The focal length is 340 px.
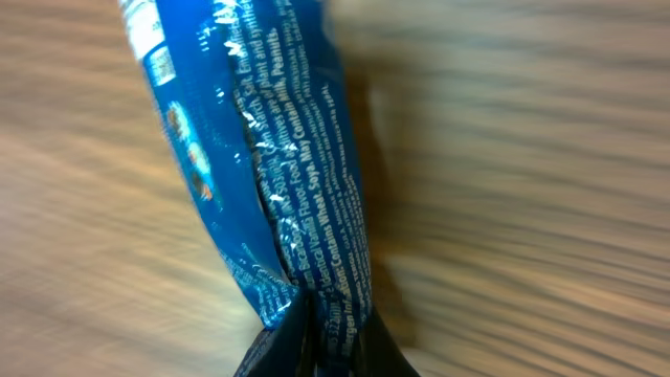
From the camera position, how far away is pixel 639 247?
4.04 inches

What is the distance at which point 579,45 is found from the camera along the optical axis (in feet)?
0.30

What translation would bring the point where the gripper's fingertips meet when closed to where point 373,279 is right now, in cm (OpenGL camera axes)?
(1.4, 0.4, -2.0)

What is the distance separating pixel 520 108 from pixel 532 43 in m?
0.02

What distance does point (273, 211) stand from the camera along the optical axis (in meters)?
0.08

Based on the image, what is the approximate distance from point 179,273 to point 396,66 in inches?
4.03

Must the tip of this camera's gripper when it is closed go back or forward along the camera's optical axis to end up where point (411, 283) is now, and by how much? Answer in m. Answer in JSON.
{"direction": "forward", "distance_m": 0.019}

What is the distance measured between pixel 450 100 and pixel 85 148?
0.12 meters

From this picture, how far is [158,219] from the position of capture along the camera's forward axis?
11.8 centimetres

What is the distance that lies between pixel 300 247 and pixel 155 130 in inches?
2.66

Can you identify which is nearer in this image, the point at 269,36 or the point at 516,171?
the point at 269,36

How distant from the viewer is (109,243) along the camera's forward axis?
0.12 m

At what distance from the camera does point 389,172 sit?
105 millimetres

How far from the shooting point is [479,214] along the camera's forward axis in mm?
105

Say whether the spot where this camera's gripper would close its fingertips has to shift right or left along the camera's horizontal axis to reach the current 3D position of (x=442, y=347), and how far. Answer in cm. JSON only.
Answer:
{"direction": "right", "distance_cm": 3.9}

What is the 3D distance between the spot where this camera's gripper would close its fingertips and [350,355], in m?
0.02

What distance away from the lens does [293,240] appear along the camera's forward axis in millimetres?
79

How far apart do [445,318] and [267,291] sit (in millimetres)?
65

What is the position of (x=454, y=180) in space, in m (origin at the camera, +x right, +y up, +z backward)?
(0.038, 0.002, -0.104)

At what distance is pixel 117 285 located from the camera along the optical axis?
12.7 centimetres

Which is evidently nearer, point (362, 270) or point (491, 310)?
point (362, 270)

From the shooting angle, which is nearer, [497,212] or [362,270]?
[362,270]

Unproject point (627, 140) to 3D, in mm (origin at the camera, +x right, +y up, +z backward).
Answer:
(84, 13, -96)

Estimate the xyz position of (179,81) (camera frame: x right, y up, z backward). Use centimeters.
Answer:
(-3.5, 2.4, -7.8)

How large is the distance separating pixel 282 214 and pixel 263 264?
0.01m
